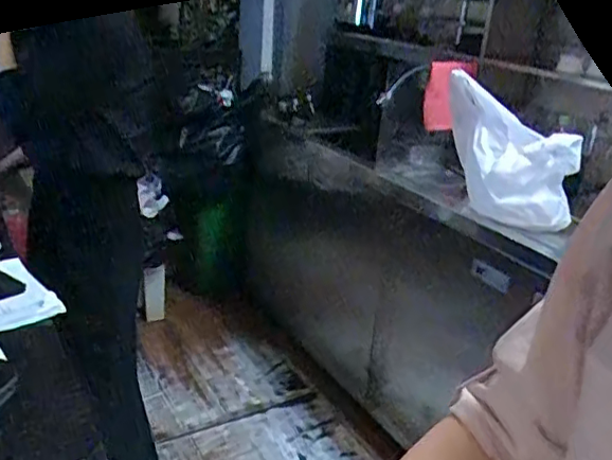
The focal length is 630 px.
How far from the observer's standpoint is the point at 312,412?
2101mm

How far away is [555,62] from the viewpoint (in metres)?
1.815

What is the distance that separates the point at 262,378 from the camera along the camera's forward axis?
224.6cm

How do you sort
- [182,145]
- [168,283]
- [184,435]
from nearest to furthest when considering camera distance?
1. [184,435]
2. [182,145]
3. [168,283]

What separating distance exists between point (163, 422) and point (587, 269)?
1813 millimetres

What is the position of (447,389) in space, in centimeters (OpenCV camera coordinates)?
(45.9, 51.7, 204.4)

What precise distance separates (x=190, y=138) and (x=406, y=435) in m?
1.245

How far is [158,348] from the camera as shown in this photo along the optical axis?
222.2 centimetres

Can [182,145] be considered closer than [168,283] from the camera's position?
Yes

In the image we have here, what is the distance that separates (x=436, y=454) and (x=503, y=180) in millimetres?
1196

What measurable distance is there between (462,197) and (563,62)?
1.576 ft

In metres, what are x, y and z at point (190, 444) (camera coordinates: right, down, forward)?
(-0.347, 0.641, 1.884)

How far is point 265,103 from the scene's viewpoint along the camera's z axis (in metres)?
2.571

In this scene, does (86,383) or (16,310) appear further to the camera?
(86,383)

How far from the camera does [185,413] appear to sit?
2014 millimetres

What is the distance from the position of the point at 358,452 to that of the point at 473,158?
96.7cm

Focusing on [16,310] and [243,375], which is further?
[243,375]

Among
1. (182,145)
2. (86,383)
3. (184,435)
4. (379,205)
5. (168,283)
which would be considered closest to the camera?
(86,383)

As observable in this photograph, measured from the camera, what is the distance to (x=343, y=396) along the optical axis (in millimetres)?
2162

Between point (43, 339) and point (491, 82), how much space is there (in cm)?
142.4

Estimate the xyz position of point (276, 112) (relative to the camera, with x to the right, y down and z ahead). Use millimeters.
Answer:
(-118, -473, 2548)

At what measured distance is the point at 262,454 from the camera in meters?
1.900

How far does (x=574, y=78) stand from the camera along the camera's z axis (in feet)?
5.776
